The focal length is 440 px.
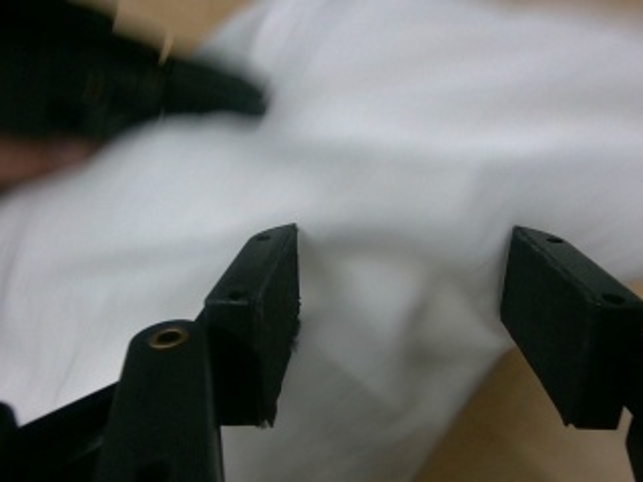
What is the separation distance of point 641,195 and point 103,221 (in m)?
0.19

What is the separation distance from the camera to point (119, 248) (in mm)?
169

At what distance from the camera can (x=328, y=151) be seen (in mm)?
165

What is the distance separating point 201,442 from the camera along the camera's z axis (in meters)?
0.05

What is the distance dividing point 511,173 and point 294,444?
103 mm

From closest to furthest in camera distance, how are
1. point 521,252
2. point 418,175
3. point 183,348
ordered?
1. point 183,348
2. point 521,252
3. point 418,175

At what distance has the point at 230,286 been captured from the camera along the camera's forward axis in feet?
0.27

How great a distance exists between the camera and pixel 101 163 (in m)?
0.18

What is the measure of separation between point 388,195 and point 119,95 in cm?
11.5

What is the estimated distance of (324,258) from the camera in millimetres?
137

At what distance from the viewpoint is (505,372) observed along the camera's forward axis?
0.500 feet

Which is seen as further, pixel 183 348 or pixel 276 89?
pixel 276 89

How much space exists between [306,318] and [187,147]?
9.1 cm

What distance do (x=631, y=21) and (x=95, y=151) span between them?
31.1 cm

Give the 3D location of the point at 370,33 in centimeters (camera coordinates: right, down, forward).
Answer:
(2.2, -9.1, 18.8)

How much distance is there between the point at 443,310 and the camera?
0.13 meters

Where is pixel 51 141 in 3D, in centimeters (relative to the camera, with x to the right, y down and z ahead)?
(-10.3, -3.8, 17.6)

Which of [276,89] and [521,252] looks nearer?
[521,252]

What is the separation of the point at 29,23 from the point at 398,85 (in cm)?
13.6

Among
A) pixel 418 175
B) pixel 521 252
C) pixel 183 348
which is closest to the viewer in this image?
pixel 183 348

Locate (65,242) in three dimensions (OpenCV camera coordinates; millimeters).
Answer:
(-99, 0, 177)

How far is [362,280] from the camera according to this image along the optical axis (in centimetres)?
13.1

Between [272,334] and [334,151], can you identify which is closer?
[272,334]
